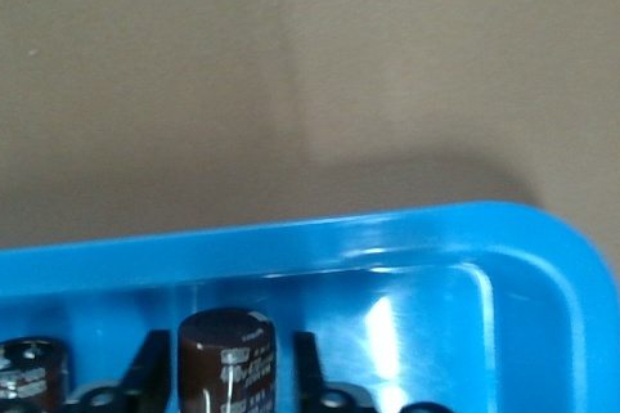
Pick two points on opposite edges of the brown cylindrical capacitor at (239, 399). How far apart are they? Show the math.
Physical size ≈ 2.7 cm
Opposite edges: (180, 399), (275, 399)
Size in the image = 275 - 180 = 95 px
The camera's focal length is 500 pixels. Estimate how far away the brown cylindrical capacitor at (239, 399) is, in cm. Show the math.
Distance from the camera = focal length · physical size / size in the image = 500 · 2.7 / 95 = 14.2 cm
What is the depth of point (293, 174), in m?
0.162
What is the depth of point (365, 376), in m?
0.168
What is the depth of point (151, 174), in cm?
16.5
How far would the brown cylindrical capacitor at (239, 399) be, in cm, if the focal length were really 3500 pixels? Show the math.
Distance from the camera = focal length · physical size / size in the image = 3500 · 2.7 / 95 = 99.5 cm
